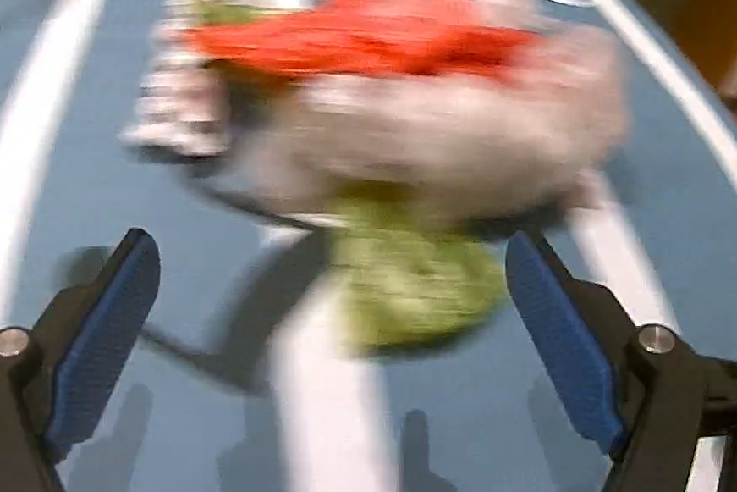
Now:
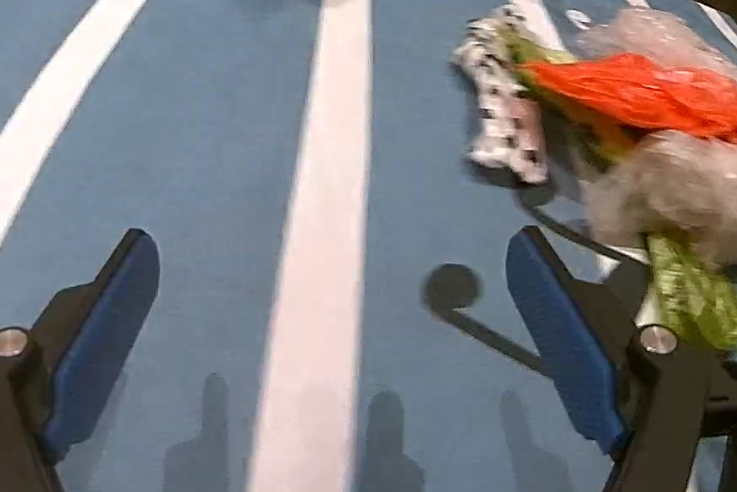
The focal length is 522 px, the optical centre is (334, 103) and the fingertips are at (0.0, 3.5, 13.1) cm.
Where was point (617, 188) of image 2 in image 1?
[275, 148]
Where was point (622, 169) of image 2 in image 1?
[281, 127]
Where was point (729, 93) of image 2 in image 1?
[457, 18]
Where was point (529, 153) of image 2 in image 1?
[200, 125]
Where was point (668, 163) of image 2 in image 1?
[328, 112]
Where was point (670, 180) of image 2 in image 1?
[338, 132]
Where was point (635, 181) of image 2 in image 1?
[294, 139]
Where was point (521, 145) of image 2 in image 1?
[184, 118]
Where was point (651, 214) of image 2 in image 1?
[322, 174]
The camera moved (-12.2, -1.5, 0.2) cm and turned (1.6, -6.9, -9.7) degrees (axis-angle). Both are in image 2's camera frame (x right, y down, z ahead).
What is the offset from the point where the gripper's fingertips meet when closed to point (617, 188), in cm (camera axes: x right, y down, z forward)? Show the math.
In image 1: (275, 148)
Lens distortion: too large to triangulate
Estimated depth ≈ 19.9 cm
Right of the camera ≈ 12.2 cm
Down from the camera ≈ 3.7 cm
From the fingertips = (right, down, depth) - fingertips = (12.2, 3.7, 19.9) - (0.0, 3.5, 13.1) = (12.2, 0.2, 6.8) cm
Between the fingers? no
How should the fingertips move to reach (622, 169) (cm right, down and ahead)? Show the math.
In image 1: (281, 127)
Lens distortion: too large to triangulate
Estimated depth ≈ 19.9 cm
Right of the camera ≈ 12.4 cm
Down from the camera ≈ 2.9 cm
From the fingertips = (right, down, depth) - fingertips = (12.4, 2.9, 19.9) - (0.0, 3.5, 13.1) = (12.4, -0.6, 6.8) cm
Between the fingers? no
